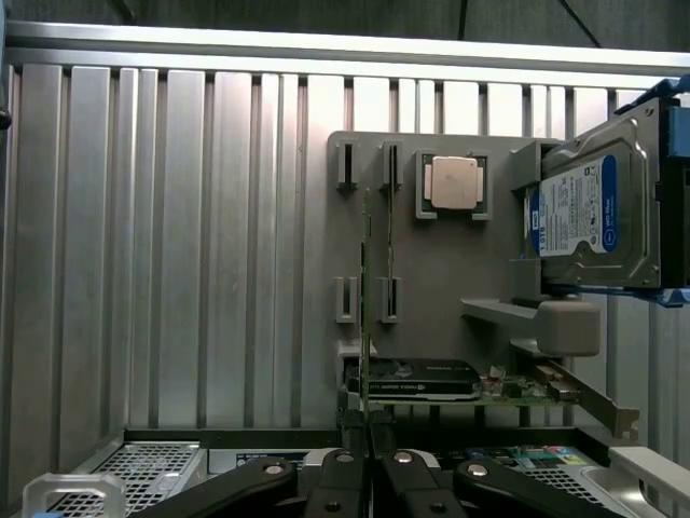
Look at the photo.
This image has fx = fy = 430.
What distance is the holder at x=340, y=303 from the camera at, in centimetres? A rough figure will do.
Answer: 34
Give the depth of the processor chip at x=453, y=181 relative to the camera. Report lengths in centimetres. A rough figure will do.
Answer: 35
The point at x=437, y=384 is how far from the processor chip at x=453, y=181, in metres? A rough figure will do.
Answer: 0.16
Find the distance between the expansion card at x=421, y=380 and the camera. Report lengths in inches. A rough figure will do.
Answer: 11
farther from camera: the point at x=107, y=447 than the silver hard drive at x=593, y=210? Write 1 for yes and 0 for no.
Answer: 1
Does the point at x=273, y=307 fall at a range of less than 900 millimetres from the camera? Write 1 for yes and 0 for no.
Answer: 1
